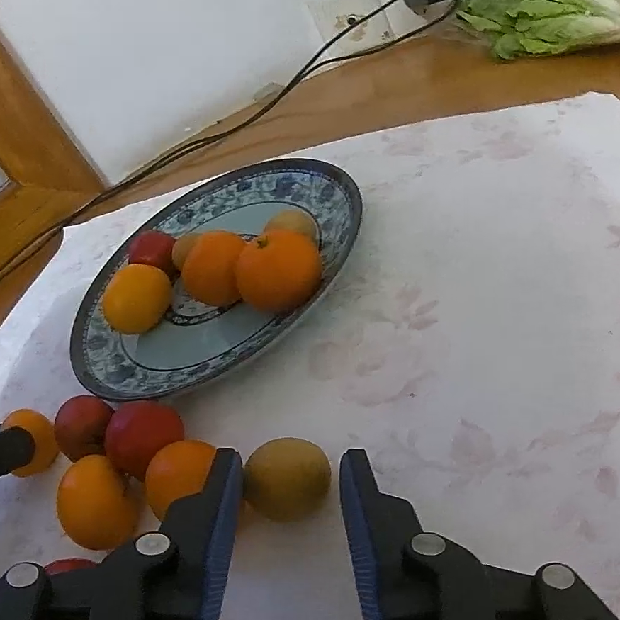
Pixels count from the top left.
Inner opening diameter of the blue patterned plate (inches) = 7 in
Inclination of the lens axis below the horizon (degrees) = 40°
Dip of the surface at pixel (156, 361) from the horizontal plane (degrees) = 5°
